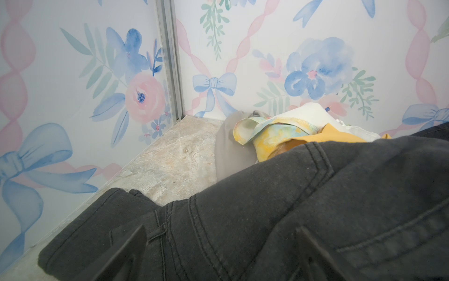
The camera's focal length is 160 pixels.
I need the approach-axis distance from the fingertips to the cloth at (251, 219).
Options: 0.4 in | 0.9 in | 0.1 in | 0.2 in
0.9 in

Does the cloth at (251, 219) lie on the left-hand or right-hand side of the gripper?
Options: left | right
right

